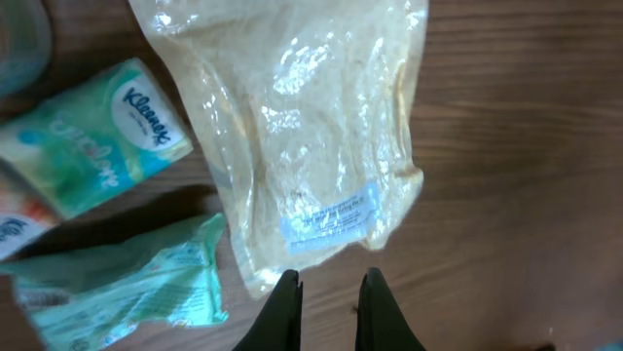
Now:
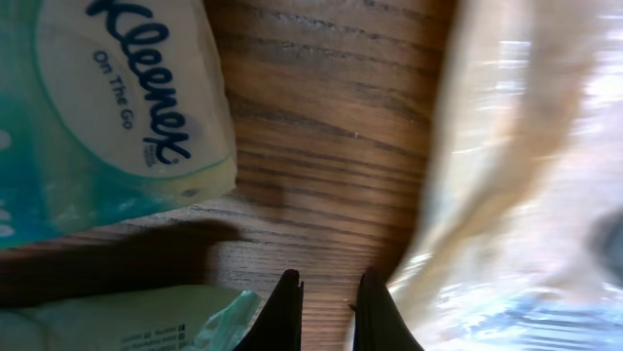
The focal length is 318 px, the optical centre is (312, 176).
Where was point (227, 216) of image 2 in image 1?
[200, 178]
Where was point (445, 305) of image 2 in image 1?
hidden
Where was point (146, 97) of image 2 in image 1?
[149, 125]
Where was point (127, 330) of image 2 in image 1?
[163, 236]
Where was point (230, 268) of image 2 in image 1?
[209, 207]
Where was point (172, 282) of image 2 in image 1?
[182, 220]
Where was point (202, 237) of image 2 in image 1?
[190, 191]
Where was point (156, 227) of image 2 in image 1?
[166, 190]
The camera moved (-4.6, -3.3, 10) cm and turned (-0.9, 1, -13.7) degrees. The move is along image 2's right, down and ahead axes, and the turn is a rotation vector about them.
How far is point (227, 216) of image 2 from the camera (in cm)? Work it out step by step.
In image 1: (200, 178)
Lens distortion: small
Corrected for the turn = (200, 178) rotated by (0.9, -1, 13.7) degrees = (197, 146)
Parallax in y = 146 - 216 = -70 px
Pixels from centre = 146 - 176 = -30 px
Depth = (focal length × move down - pixels from centre × move ahead) / parallax = (318 × (-3.3) - (-30) × 10) / (-70) = (-1049.4 - (-300)) / (-70) = -749.4 / (-70) = 10.7 cm
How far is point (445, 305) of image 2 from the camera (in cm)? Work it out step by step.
In image 1: hidden, so can't triangulate
Depth by eye ≈ 15.6 cm
